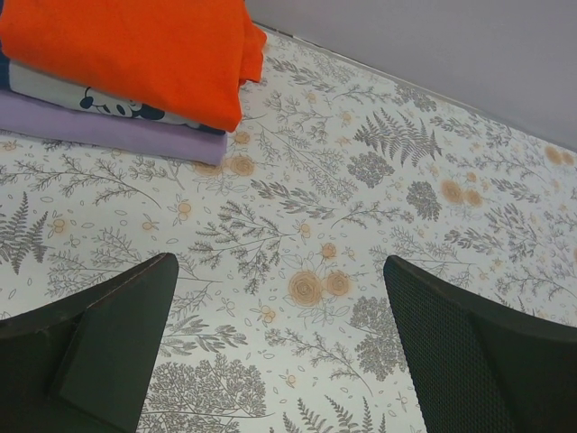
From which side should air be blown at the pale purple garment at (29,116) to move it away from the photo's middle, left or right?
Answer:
right
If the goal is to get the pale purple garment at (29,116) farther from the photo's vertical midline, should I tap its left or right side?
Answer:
right
